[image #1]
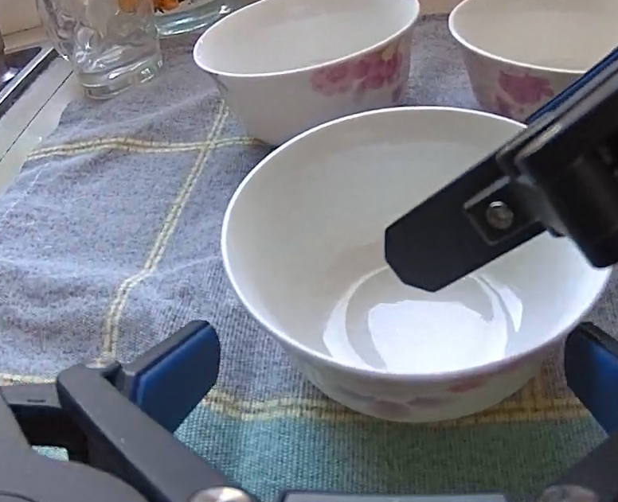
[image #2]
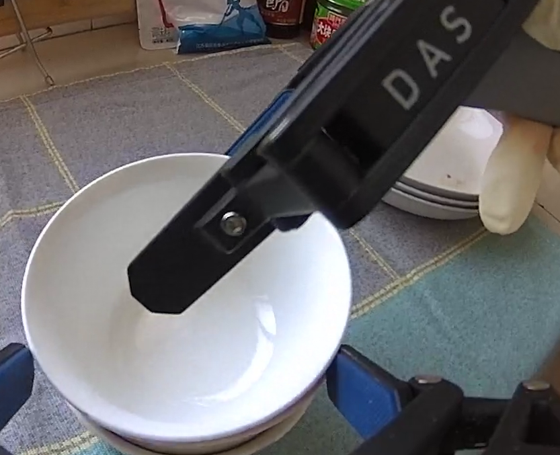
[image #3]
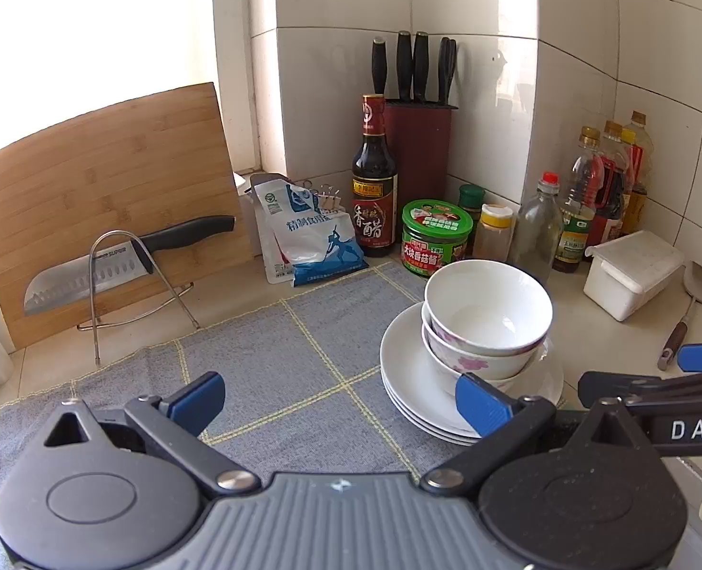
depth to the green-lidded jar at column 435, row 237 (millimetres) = 460
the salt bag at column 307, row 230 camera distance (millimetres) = 482
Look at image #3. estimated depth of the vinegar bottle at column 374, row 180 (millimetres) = 477
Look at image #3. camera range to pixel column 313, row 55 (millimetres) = 445
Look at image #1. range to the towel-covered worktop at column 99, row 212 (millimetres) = 276
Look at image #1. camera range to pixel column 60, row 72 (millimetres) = 427
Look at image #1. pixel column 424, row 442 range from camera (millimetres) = 164
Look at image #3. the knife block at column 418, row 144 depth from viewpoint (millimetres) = 497
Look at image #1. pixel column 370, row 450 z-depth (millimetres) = 165
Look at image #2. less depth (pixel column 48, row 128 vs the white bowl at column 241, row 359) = white bowl at column 241, row 359
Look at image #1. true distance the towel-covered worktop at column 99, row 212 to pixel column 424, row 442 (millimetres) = 189
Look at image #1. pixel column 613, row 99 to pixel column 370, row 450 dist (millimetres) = 132
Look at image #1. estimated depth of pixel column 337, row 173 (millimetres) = 194
